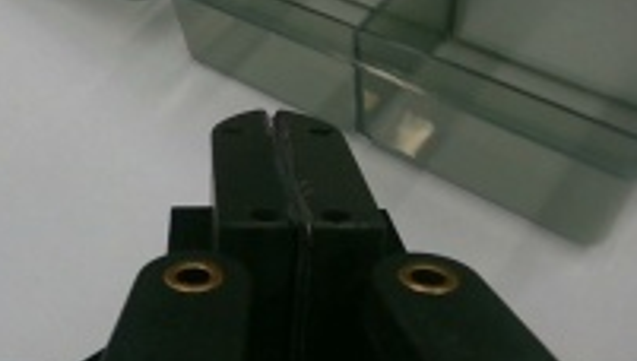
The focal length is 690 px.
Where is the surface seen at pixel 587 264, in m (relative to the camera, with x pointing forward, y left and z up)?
(0.168, -0.061, -0.020)

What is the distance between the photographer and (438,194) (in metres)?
0.181

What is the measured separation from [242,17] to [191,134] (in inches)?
1.59

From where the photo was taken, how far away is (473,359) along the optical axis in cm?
6.7

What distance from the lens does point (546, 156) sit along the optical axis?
154mm

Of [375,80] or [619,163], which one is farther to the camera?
[375,80]

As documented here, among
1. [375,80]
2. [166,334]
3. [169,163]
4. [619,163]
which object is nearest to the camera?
[166,334]

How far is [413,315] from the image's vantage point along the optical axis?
7.3cm

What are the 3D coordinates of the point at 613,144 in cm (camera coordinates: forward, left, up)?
(13.7, -5.4, 0.7)

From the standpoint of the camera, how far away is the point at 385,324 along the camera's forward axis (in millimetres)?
74

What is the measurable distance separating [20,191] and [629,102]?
0.544 feet

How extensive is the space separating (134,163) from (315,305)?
0.120 m

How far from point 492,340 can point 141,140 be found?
0.146m

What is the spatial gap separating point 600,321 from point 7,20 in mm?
205

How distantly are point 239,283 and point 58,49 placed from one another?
0.175 meters

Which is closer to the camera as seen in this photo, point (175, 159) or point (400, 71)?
point (400, 71)

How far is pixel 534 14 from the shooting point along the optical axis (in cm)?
18.6

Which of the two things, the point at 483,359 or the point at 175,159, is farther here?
the point at 175,159

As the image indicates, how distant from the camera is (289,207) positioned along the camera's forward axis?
88mm

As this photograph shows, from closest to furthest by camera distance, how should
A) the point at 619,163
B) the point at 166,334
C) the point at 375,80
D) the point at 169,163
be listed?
the point at 166,334 → the point at 619,163 → the point at 375,80 → the point at 169,163

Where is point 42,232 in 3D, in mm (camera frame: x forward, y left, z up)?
(179, 75, -14)

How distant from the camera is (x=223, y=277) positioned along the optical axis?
0.076 m

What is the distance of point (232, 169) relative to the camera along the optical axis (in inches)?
3.80
